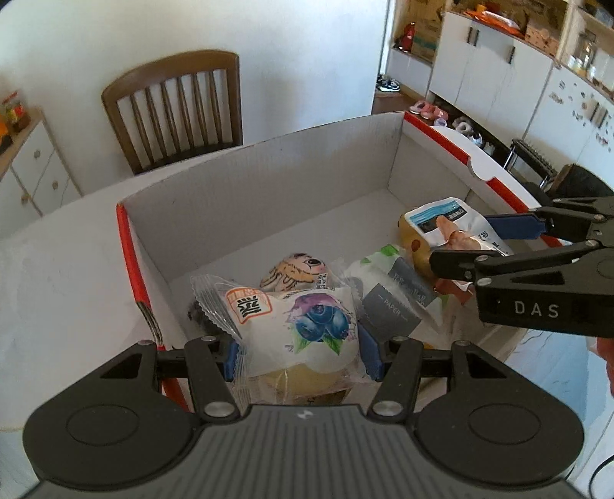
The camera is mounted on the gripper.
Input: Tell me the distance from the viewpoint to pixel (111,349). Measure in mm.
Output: 214mm.
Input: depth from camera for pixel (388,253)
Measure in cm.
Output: 21.3cm.
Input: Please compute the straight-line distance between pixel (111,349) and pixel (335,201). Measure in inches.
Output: 10.8in.
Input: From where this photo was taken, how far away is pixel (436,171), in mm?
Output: 258mm.
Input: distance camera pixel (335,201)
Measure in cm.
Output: 30.8cm.
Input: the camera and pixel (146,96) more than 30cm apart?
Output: Yes.
